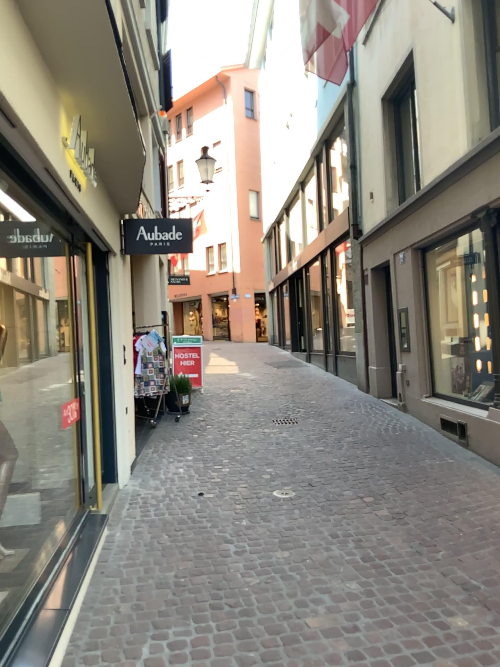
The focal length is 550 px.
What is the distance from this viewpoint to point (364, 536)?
4098mm

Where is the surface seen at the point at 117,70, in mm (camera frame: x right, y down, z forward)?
(-708, -1381, 2932)

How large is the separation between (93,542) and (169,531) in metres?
0.56

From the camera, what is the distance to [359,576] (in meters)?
3.50

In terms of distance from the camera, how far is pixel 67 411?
149 inches

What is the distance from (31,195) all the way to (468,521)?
3.92 metres

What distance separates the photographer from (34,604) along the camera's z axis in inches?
108

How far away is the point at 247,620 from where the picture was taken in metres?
3.00

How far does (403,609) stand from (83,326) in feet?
10.0

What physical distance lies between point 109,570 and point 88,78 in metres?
2.93

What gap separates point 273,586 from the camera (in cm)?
336

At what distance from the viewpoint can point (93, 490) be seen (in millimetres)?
4402

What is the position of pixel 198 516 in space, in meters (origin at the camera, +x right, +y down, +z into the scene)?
(-0.43, 1.49, 4.49)

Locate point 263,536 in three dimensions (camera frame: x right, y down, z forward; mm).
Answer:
(89, 1515, 4094)

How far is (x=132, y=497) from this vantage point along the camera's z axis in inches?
193

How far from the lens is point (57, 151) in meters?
2.90

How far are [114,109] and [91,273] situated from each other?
1.65 meters
